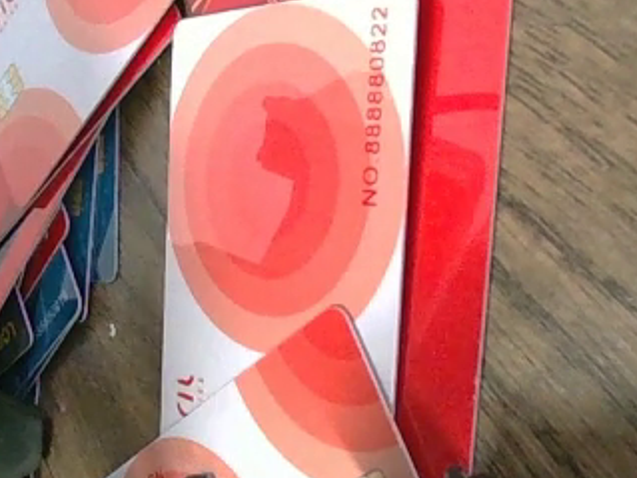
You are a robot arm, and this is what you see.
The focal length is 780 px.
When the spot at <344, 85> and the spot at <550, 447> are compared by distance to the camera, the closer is the spot at <550, 447>.
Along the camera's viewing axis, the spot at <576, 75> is 8.8 cm out.
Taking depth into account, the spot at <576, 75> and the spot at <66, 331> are 12.4 cm apart.
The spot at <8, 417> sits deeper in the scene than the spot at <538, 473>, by 8.3 cm.
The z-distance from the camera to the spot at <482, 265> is 9.6 cm.
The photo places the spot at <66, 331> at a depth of 17.1 cm.
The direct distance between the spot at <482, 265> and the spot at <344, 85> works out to 3.3 cm.
